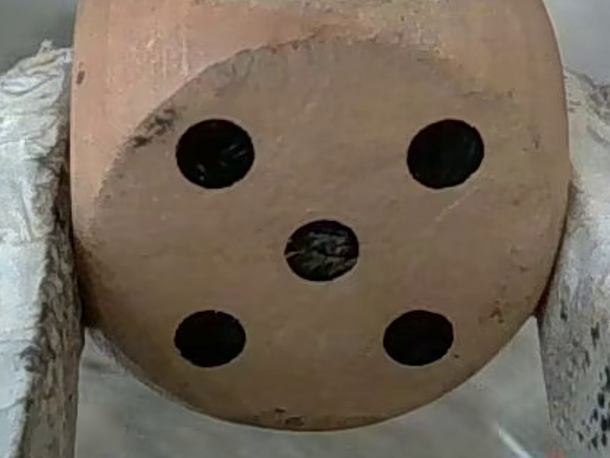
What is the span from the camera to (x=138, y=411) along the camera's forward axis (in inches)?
32.45

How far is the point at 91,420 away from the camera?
0.815 m

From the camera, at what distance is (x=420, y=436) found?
0.806m

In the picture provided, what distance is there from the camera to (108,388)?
0.831m

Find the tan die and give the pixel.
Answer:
(319, 164)
